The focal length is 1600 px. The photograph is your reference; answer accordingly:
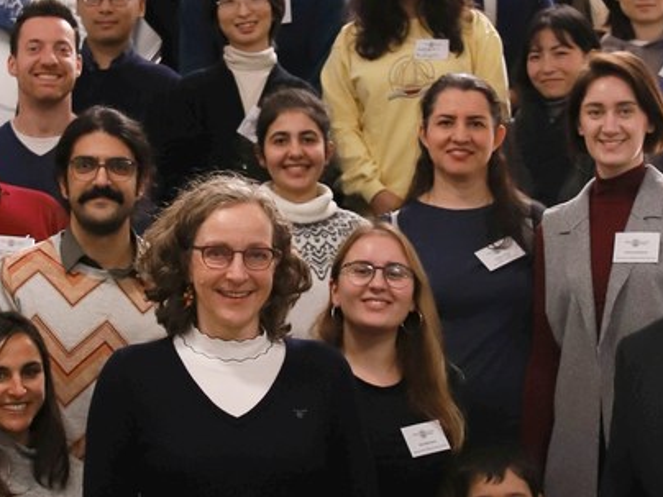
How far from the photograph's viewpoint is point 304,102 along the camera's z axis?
3687mm

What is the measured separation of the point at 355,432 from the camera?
2642 mm

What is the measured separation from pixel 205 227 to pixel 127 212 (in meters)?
0.77

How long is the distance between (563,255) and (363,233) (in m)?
0.49

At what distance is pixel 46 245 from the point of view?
3375mm

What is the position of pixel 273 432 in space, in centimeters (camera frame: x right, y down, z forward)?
(-9, 29, 257)

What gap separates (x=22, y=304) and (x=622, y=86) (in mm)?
1392

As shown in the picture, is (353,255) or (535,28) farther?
(535,28)

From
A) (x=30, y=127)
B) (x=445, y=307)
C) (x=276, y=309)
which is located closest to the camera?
(x=276, y=309)

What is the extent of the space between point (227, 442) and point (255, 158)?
1758mm

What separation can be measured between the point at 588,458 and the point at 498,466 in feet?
1.02

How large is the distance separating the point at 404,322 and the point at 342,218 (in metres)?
0.49

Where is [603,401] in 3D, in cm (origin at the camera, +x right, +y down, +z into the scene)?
(56, 31, 336)

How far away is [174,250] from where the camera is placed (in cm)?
271

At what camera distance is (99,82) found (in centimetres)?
457

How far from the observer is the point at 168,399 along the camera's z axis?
8.43ft

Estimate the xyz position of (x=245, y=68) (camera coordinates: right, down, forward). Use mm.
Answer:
(-233, -487, 4293)

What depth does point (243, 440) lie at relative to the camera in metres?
2.55

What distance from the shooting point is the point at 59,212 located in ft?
12.8

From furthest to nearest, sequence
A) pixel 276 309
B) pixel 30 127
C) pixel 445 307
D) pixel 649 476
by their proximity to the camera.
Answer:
pixel 30 127 → pixel 445 307 → pixel 276 309 → pixel 649 476

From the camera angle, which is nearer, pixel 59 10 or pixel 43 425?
pixel 43 425

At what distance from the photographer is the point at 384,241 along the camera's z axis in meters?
3.18

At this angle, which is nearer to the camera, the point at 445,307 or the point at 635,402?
the point at 635,402
